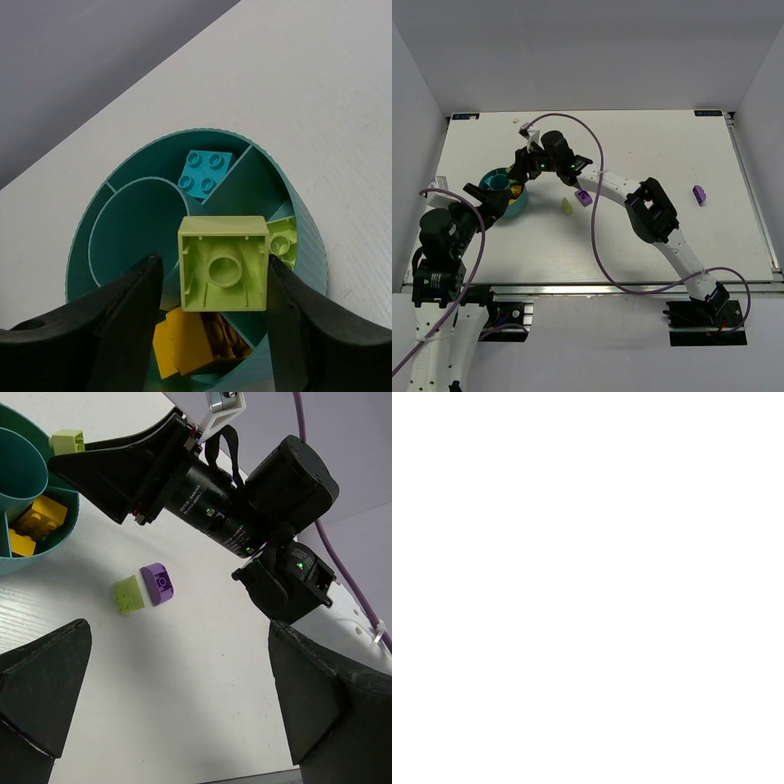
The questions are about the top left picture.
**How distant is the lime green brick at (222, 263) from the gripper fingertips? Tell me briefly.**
11 mm in a straight line.

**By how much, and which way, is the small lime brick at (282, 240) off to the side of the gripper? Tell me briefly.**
From here, 39 mm to the right.

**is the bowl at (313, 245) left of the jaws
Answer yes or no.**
No

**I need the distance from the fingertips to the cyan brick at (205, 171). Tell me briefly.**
Looks like 83 mm.

